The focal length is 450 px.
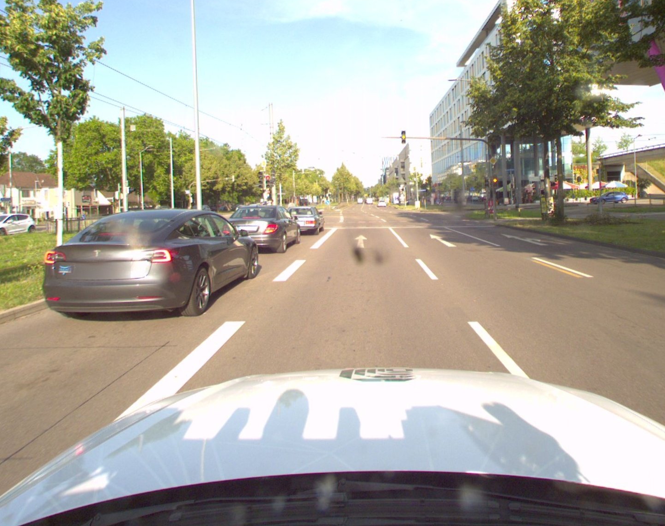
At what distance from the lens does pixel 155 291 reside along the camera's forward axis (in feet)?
18.6

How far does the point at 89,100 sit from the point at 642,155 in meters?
74.1

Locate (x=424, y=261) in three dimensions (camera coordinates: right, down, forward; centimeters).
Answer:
(233, -5, 1103)

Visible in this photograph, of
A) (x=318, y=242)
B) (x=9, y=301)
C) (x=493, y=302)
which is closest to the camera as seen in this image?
(x=493, y=302)

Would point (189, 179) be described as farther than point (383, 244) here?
Yes

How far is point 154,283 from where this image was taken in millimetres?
5594

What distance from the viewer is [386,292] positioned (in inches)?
299

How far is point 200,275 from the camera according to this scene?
20.9ft

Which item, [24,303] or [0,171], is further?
[0,171]

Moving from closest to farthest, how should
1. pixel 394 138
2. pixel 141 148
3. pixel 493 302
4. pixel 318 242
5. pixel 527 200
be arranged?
pixel 493 302, pixel 318 242, pixel 394 138, pixel 527 200, pixel 141 148

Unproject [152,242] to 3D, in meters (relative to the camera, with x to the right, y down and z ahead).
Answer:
(-2.16, -0.28, 5.69)

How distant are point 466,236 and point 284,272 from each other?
34.9ft

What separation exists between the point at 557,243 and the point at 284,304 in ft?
37.0

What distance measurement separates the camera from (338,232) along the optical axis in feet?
70.0

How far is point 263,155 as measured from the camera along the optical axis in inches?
1224

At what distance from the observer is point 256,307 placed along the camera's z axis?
676 cm

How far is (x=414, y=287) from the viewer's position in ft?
25.8

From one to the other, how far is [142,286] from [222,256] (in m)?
1.79

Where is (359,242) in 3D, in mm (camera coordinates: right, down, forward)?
(1061, -772, 16351)

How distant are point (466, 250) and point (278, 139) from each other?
21.2 metres

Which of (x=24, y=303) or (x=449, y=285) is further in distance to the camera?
(x=449, y=285)

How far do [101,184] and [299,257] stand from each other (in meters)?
68.6

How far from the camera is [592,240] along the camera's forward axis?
14044 mm
